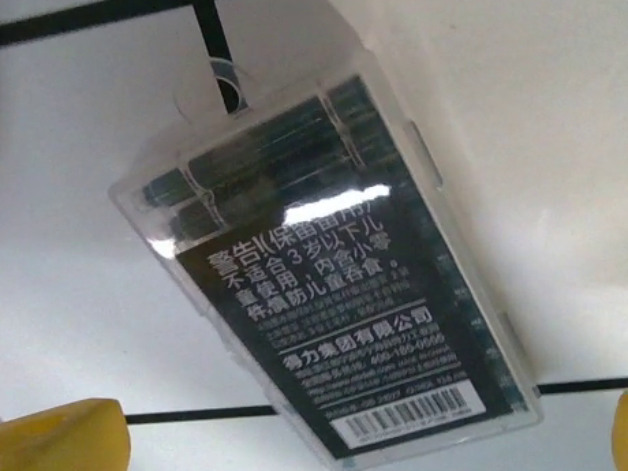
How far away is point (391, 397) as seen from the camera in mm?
121

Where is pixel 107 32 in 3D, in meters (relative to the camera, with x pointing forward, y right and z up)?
(0.098, -0.037, 0.036)

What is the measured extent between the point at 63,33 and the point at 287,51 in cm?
4.1

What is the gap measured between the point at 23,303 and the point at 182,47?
0.08 metres

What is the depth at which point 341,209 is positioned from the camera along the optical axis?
0.10 meters

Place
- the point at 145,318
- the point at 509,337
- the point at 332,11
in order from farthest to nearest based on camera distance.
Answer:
the point at 145,318
the point at 509,337
the point at 332,11

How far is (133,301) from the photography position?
13.0cm

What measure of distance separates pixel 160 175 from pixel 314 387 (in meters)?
0.06

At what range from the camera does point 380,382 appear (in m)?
0.12

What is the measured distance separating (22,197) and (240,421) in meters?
0.08

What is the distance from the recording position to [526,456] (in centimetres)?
13.8

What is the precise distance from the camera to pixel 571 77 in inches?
3.48

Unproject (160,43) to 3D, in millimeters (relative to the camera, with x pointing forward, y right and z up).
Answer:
(97, -27, 34)

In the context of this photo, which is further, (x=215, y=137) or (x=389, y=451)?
(x=389, y=451)

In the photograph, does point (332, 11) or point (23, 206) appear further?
point (23, 206)

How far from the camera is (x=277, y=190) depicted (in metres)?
0.10

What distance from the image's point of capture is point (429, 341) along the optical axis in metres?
0.11
